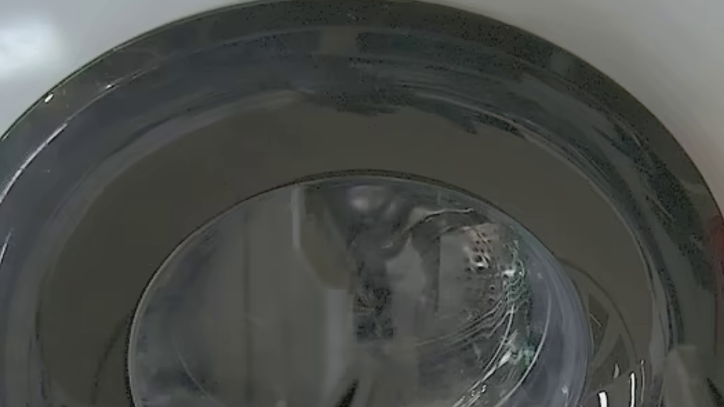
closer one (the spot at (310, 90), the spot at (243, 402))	the spot at (310, 90)
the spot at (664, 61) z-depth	363 mm
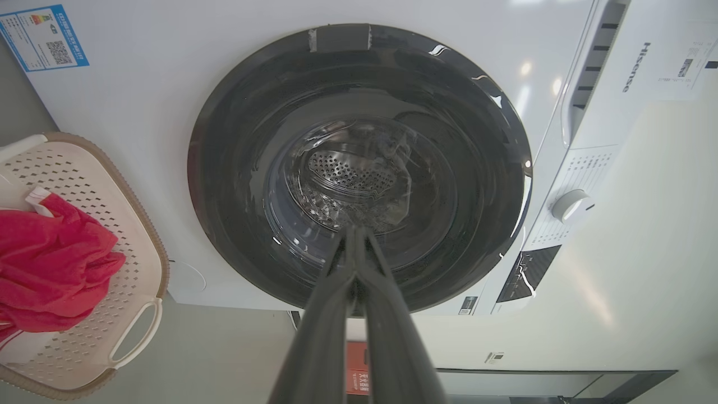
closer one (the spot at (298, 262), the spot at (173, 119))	the spot at (173, 119)
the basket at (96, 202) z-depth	393 mm
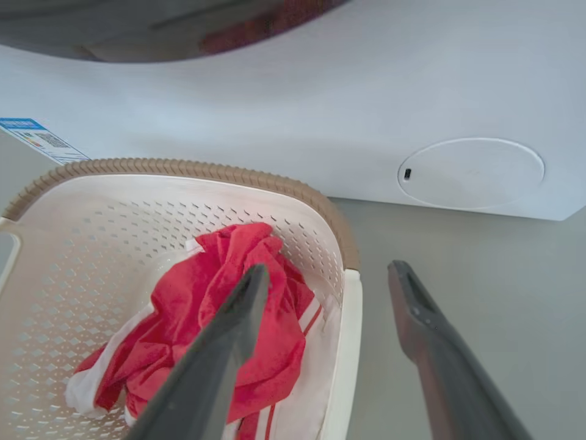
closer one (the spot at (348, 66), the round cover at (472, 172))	the spot at (348, 66)
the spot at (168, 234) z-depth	323 mm
